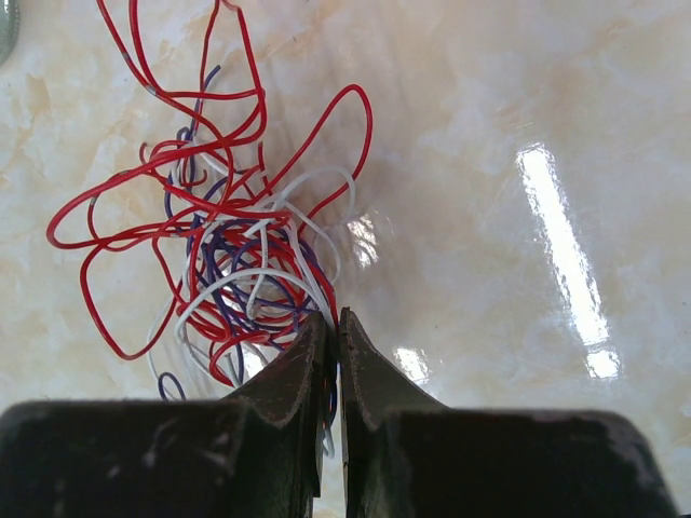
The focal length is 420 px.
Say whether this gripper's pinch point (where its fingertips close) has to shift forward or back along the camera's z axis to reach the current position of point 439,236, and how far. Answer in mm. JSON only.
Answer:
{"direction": "forward", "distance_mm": 29}

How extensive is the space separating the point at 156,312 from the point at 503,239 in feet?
0.566

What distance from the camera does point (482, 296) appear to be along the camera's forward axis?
17.8cm

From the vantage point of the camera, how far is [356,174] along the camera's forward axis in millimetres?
183

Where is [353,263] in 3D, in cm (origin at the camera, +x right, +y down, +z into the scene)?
(0.4, 0.1, 18.9)

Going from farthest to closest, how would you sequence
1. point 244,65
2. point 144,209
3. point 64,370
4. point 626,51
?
point 64,370 > point 144,209 > point 244,65 > point 626,51

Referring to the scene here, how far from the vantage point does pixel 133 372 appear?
0.227m

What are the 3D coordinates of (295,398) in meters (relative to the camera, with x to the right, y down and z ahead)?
(-0.009, 0.025, 0.078)

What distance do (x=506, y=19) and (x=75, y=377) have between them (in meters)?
0.278

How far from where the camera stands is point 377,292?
18.8cm

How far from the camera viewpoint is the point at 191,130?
0.197m

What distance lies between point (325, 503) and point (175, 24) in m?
0.241

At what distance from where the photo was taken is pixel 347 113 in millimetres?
180

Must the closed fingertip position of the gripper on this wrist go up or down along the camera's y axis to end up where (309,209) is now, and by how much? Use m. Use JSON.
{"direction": "up", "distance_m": 0.044}

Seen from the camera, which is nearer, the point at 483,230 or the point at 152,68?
the point at 483,230

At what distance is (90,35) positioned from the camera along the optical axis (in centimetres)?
20.3

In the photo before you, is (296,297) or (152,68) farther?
(152,68)

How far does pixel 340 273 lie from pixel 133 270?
111mm

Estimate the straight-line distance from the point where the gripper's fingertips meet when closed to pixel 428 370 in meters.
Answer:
0.063

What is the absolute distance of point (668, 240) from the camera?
0.519ft

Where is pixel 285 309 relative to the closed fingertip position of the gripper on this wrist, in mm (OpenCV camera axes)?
(-22, 0, 31)

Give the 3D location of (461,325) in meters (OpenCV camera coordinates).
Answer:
(0.050, 0.027, 0.182)

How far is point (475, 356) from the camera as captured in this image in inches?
7.18

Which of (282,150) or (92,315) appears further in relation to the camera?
(92,315)

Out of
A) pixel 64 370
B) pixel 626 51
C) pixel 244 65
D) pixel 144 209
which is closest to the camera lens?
pixel 626 51

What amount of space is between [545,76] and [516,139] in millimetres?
25

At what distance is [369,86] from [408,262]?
7.6 cm
